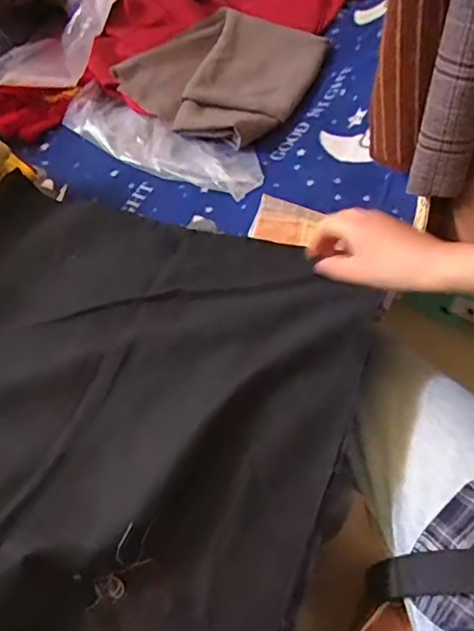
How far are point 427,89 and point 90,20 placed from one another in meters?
0.504

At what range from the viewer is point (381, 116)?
606 mm

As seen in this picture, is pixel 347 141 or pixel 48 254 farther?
pixel 347 141

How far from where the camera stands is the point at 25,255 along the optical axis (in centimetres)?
59.2

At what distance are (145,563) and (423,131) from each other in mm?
501

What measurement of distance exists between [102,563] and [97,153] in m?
0.574

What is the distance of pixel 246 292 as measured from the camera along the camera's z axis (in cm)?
56.3

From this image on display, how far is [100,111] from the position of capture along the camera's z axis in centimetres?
81.8

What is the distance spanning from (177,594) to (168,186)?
20.40 inches

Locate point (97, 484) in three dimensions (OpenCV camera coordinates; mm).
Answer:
(-112, 136, 424)

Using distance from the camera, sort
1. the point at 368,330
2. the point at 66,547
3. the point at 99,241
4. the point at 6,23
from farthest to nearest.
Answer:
the point at 6,23
the point at 99,241
the point at 368,330
the point at 66,547

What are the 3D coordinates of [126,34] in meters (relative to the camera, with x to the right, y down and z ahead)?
(-0.180, -0.456, 0.867)

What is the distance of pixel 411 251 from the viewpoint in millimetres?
432

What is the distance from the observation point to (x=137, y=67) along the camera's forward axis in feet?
2.649

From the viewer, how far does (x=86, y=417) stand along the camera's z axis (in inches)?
18.27

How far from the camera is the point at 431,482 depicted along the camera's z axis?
0.463 meters

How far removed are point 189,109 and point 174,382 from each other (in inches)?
18.02

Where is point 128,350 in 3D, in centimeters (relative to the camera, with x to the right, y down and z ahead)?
(-10.5, 3.3, 51.1)

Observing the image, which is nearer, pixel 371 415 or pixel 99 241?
pixel 371 415

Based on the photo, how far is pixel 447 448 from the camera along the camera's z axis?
1.555ft

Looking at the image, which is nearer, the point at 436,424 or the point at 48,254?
the point at 436,424

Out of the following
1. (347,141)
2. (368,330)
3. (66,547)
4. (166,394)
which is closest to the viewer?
(66,547)

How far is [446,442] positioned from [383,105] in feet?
1.208
